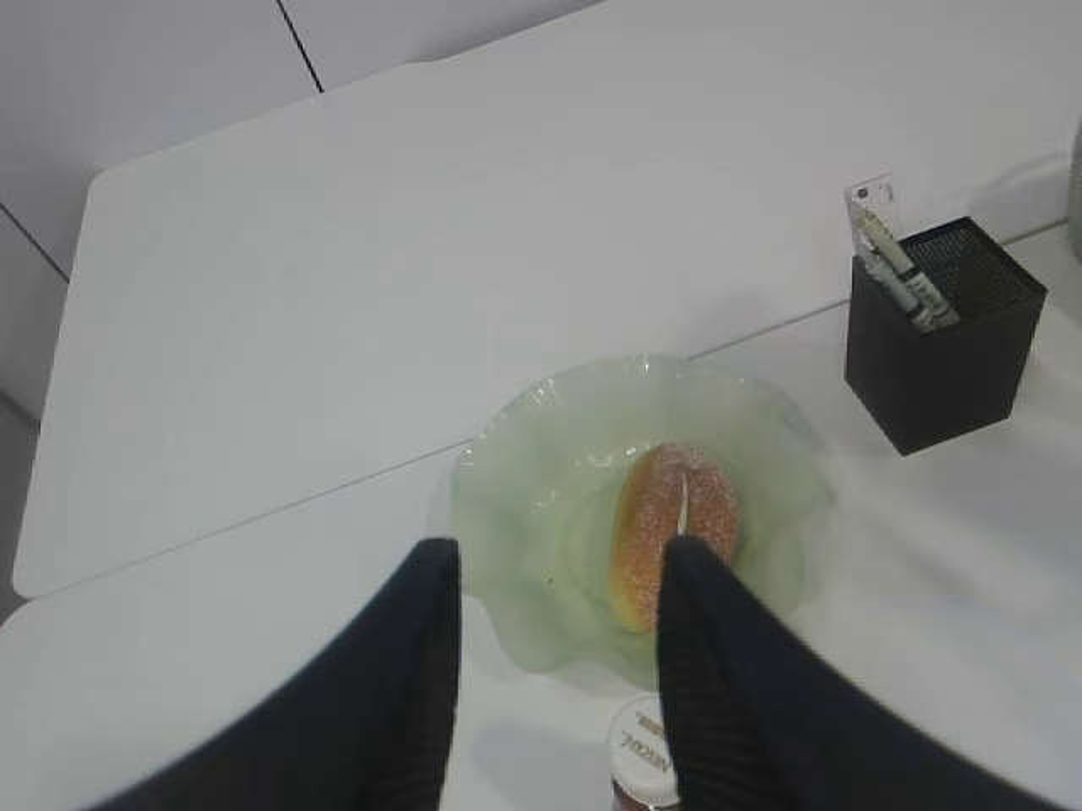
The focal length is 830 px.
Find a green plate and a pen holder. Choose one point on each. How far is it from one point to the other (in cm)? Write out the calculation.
Green plate: pixel (535, 485), depth ≈ 53.7 cm
Pen holder: pixel (934, 387), depth ≈ 46.8 cm
Difference across the image ≈ 23.3 cm
Depth difference = 53.7 - 46.8 = 6.9 cm
Straight-line distance = √(difference across the image² + depth difference²) = √(23.3² + 6.9²) = 24.3 cm
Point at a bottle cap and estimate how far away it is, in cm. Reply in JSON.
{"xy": [639, 759], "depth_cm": 27.5}
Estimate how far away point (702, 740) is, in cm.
9.5
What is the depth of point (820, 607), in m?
0.46
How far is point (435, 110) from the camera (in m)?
0.93
